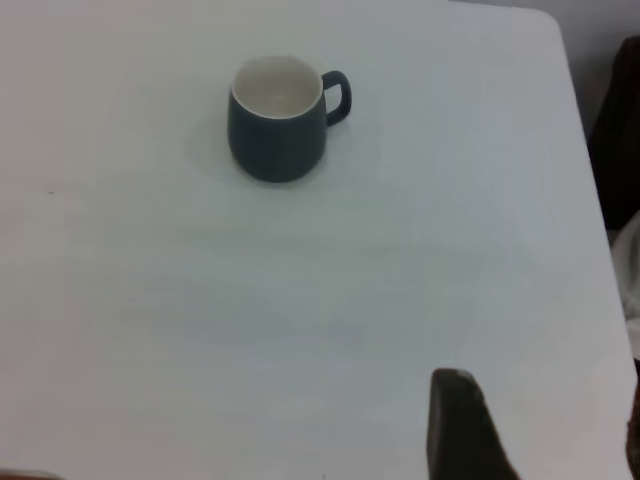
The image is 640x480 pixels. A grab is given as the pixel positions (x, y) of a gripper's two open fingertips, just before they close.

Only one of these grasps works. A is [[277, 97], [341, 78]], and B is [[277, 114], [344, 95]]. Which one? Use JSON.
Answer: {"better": "B", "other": "slips"}

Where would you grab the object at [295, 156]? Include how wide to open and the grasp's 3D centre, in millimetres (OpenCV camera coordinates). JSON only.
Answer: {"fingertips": [[225, 110], [326, 111]], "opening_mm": 90, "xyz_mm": [-34, -120, 545]}

